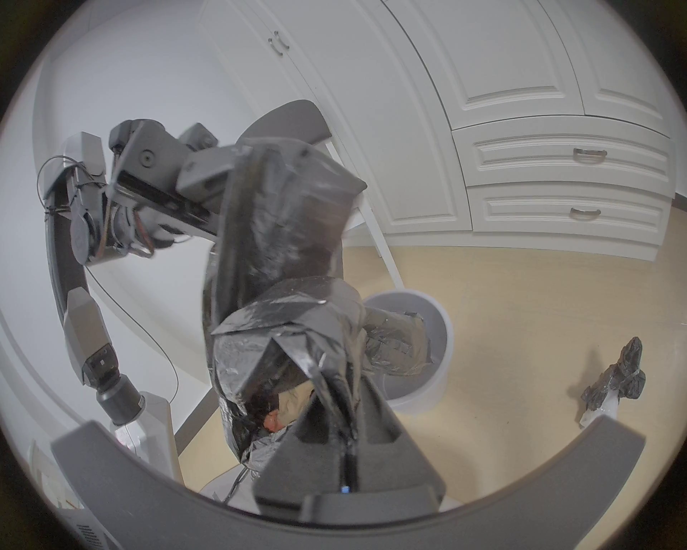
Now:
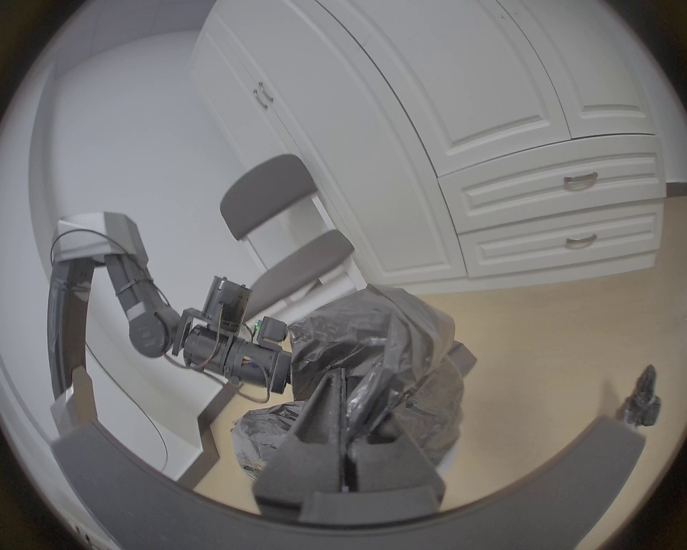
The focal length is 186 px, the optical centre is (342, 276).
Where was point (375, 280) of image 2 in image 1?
[383, 228]
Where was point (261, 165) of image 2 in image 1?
[275, 110]
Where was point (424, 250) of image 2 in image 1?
[433, 201]
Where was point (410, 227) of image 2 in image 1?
[421, 177]
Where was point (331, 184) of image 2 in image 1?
[345, 130]
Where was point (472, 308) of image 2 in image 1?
[474, 261]
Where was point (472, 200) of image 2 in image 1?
[483, 155]
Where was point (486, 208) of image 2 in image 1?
[496, 165]
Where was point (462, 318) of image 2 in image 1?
[463, 270]
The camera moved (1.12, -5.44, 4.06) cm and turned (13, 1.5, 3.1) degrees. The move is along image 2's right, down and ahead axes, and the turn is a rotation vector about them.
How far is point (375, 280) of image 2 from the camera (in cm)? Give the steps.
Same point in image 1: (383, 228)
Lens distortion: small
Corrected for the turn = (383, 228) rotated by (-13, -1.5, -3.1) degrees = (375, 269)
Parallax in y = 269 - 280 = -11 px
Pixels from centre = 269 - 276 = -7 px
Depth = (focal length * move down - pixels from centre * move ahead) / parallax = (186 * (-5.44) - (-7) * 4.06) / (-11) = (-1011.84 - (-28.42)) / (-11) = -983.42 / (-11) = 89.4 cm
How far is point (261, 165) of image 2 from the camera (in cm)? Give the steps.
Same point in image 1: (275, 110)
Lens distortion: too large to triangulate
Depth: about 61.2 cm
